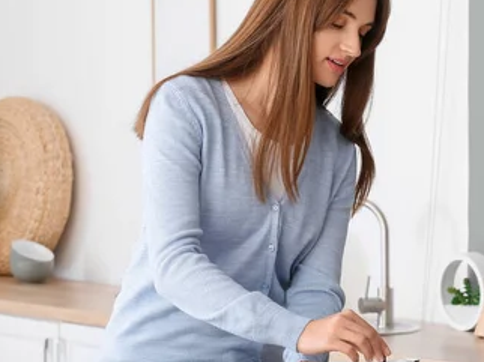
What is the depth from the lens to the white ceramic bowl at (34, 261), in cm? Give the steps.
Edge pixels: (9, 261), (54, 261)
True size across the line of sight ≈ 14.9 cm
Size in the image = 54 − 9 = 45 px
Focal length ≈ 2100 px
Depth = focal length × true size / size in the image = 2100 × 14.9 / 45 = 695.3 cm
